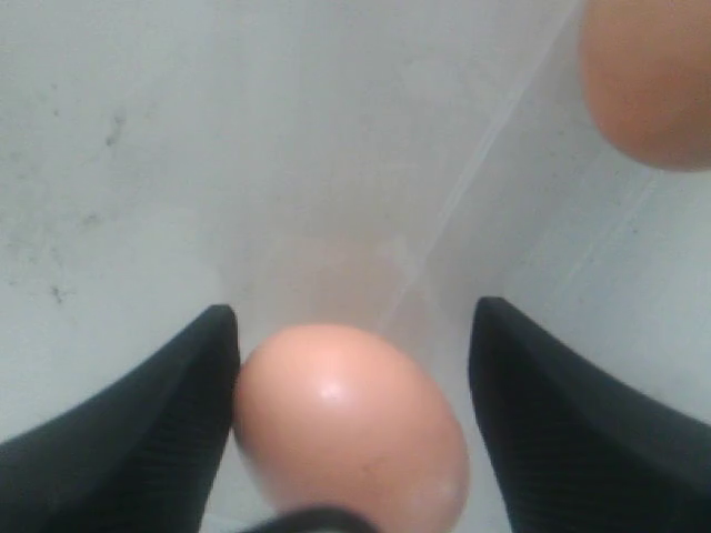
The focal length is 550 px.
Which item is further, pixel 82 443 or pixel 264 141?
pixel 264 141

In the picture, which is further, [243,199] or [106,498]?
[243,199]

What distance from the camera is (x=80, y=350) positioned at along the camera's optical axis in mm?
139

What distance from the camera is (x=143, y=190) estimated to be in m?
0.12

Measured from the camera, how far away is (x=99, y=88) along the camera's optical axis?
0.11 meters

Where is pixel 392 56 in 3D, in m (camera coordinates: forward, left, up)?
(0.111, -0.008, 0.037)

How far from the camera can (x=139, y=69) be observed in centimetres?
11.0

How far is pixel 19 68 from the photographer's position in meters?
0.11

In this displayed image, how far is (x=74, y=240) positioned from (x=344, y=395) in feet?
0.24

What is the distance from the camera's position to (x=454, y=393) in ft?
0.49

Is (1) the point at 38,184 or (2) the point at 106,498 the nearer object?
(2) the point at 106,498

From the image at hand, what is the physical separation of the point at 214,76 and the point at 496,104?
5.8 cm

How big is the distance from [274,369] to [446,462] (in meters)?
0.04

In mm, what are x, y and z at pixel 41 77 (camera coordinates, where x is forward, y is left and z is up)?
(110, 62, 33)

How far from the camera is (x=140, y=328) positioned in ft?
0.45

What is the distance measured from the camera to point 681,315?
0.14 m

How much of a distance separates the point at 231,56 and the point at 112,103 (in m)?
0.03

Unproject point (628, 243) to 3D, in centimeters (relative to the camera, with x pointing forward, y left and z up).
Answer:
(13.1, -6.5, 0.0)

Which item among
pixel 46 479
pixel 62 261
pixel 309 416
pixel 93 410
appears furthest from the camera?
pixel 62 261

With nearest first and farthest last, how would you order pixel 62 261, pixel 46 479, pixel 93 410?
pixel 46 479, pixel 93 410, pixel 62 261

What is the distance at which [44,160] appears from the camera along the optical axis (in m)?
0.12

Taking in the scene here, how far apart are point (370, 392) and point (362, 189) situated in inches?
1.75

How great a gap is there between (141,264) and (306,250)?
3.9 centimetres
